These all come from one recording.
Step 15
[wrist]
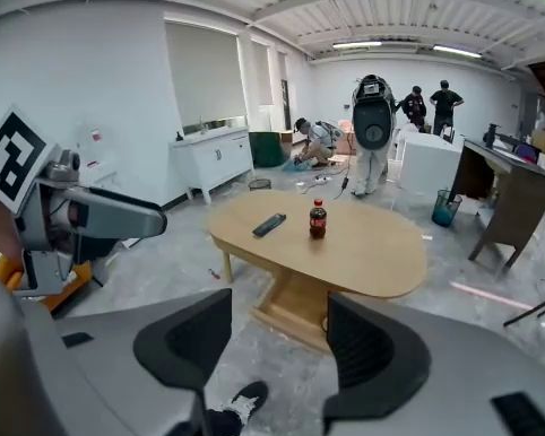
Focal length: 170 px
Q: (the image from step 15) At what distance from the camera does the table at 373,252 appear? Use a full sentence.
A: The table at 373,252 appears at a camera distance of 0.54 metres.
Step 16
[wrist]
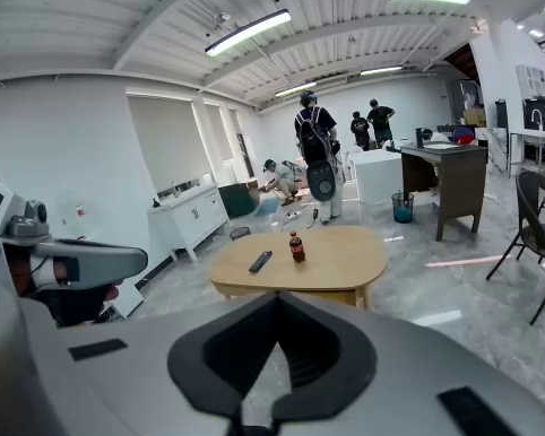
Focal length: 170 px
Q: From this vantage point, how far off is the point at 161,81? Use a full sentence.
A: The range from the camera to the point at 161,81 is 2.18 metres.
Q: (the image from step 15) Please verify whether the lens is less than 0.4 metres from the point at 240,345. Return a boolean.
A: False
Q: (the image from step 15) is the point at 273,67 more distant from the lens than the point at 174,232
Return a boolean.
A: True
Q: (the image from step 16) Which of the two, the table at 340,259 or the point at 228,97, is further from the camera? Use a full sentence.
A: Between the table at 340,259 and the point at 228,97, the greater distance from the camera belongs to the point at 228,97.
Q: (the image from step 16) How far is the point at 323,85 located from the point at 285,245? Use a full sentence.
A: The straight-line distance between the point at 323,85 and the point at 285,245 is 5.40 metres.
